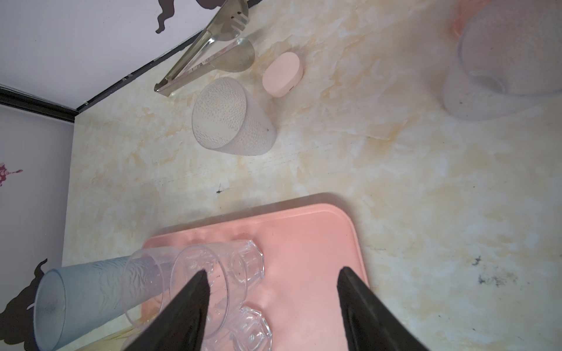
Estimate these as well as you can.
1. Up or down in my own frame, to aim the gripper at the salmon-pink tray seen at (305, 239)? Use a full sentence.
In the gripper's own frame, the vertical direction toward the salmon-pink tray seen at (305, 239) is down.
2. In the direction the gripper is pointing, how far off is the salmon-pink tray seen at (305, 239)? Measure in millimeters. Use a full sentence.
The salmon-pink tray seen at (305, 239) lies ahead of the gripper tips, along the gripper axis, by 122 mm.
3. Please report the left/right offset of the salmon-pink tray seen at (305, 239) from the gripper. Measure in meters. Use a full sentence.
The arm's lateral step to align the jaws with the salmon-pink tray seen at (305, 239) is 0.043 m to the right.
